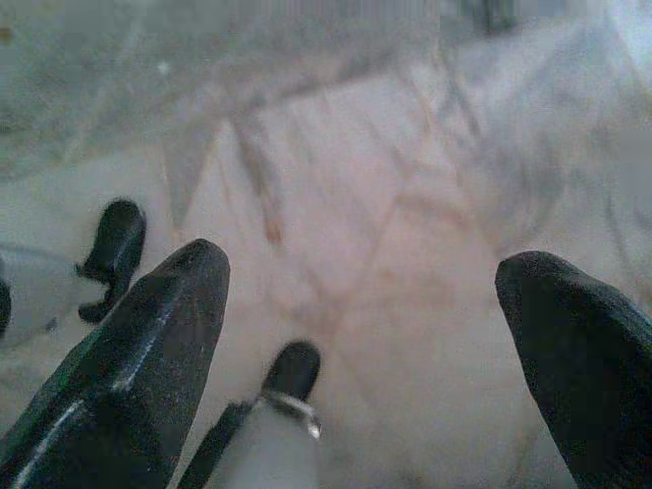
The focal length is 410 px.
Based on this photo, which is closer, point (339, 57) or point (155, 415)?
point (155, 415)

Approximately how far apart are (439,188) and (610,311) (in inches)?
24.19

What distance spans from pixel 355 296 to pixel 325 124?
0.906 ft

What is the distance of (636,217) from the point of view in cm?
65.9

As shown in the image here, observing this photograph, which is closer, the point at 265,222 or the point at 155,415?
the point at 155,415

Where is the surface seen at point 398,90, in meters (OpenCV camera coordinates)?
(0.116, -0.240, 0.655)

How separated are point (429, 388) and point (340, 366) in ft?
0.478

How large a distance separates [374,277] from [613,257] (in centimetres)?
38.6

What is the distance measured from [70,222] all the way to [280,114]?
0.369 meters

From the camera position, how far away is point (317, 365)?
64.1 centimetres

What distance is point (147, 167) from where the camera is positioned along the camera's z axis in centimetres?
64.6

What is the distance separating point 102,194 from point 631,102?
848 millimetres

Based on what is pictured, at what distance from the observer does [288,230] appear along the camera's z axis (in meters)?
0.655

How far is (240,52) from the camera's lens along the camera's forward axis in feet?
2.127

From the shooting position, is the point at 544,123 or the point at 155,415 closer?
the point at 155,415

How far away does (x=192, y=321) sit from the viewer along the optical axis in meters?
0.076

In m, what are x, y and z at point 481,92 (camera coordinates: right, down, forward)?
(0.249, -0.238, 0.657)

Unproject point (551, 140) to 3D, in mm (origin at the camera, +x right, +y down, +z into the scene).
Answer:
(362, -162, 658)

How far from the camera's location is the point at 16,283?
353 millimetres

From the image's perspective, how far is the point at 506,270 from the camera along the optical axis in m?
0.100

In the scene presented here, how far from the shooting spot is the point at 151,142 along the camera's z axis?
2.118 ft
